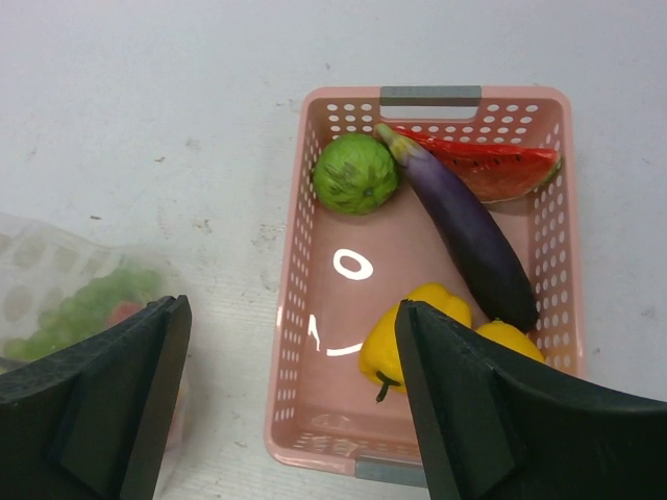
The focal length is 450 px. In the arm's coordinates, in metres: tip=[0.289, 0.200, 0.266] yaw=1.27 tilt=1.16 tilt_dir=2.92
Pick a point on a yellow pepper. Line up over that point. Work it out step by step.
Yellow pepper: at (378, 354)
Spot straight below the gripper: (346, 351)
Gap right in the image ~ 0.028 m
Gap up in the image ~ -0.006 m
Image right, in the arm's axes = (cos(yaw), sin(yaw)) = (cos(1.27), sin(1.27)) = (0.296, 0.955)
Image up, in the arm's axes = (-sin(yaw), cos(yaw)) = (-0.955, 0.296)
Move = gap right * image right + gap up * image up = 0.028 * (0.296, 0.955) + (-0.006) * (-0.955, 0.296) = (0.014, 0.025) m
Goal = tip + move = (0.289, 0.200) + (0.014, 0.025) = (0.303, 0.225) m
Length of the move = sqrt(0.014**2 + 0.025**2) = 0.029 m
Lined up already (within 0.02 m)? 0.029 >= 0.02, so no
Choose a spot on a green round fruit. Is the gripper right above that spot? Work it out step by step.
Green round fruit: at (353, 172)
Spot straight below the gripper: (346, 351)
Gap right in the image ~ 0.014 m
Gap up in the image ~ 0.137 m
Image right, in the arm's axes = (cos(yaw), sin(yaw)) = (cos(1.27), sin(1.27)) = (0.296, 0.955)
Image up, in the arm's axes = (-sin(yaw), cos(yaw)) = (-0.955, 0.296)
Move = gap right * image right + gap up * image up = 0.014 * (0.296, 0.955) + 0.137 * (-0.955, 0.296) = (-0.127, 0.054) m
Goal = tip + move = (0.289, 0.200) + (-0.127, 0.054) = (0.162, 0.254) m
Length of the move = sqrt((-0.127)**2 + 0.054**2) = 0.138 m
Lined up (within 0.02 m)? 0.138 >= 0.02, so no
